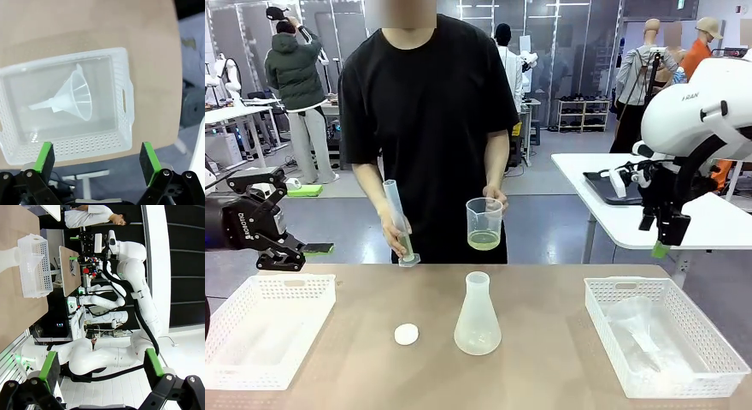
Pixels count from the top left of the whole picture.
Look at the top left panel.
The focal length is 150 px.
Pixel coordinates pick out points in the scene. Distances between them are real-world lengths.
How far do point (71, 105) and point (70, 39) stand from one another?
149 mm

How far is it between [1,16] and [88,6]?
203 millimetres

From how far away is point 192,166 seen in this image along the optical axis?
519mm

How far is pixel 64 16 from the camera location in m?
0.293

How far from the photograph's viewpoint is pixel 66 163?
401 mm

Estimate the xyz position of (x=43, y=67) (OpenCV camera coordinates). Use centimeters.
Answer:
(-12.8, -7.8, 31.6)

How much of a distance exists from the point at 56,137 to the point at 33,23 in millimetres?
279

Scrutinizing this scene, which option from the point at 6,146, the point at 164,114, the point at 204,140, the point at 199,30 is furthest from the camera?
the point at 199,30

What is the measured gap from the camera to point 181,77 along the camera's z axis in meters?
0.385

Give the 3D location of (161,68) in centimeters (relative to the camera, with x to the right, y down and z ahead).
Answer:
(15.1, -8.7, 36.7)

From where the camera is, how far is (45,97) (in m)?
0.335

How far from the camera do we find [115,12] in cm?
30.9

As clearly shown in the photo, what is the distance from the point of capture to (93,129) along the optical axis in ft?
1.241

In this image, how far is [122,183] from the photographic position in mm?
1638

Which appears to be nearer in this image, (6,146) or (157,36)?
(6,146)

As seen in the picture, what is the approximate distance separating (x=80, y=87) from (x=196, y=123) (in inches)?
42.34

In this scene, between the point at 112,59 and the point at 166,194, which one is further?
the point at 112,59
